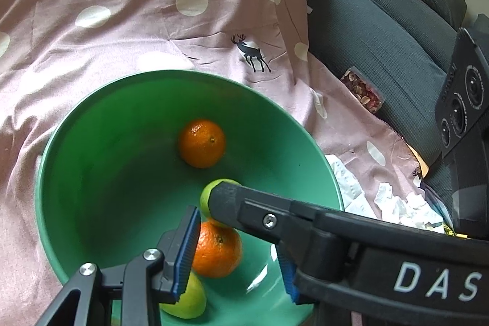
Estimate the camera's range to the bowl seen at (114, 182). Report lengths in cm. Roughly 16.7 centimetres.
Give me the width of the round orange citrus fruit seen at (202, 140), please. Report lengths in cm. Something like 4.3 centimetres.
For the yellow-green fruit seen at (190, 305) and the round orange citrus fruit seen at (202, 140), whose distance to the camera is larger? The more distant is the round orange citrus fruit.
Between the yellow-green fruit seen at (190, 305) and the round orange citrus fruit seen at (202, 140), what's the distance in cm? The distance is about 13.1 centimetres.
